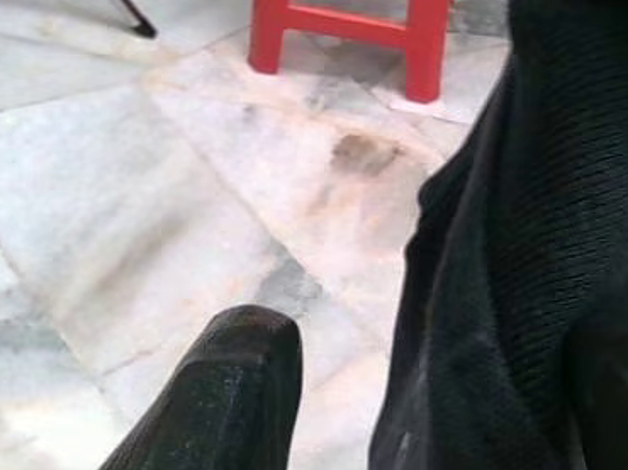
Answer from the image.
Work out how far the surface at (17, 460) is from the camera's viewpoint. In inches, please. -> 33 in.
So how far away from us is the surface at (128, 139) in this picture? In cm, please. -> 114 cm.
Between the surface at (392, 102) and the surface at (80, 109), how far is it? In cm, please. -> 51 cm.
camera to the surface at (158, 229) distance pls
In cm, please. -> 104 cm.
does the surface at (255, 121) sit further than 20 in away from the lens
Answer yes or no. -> Yes.
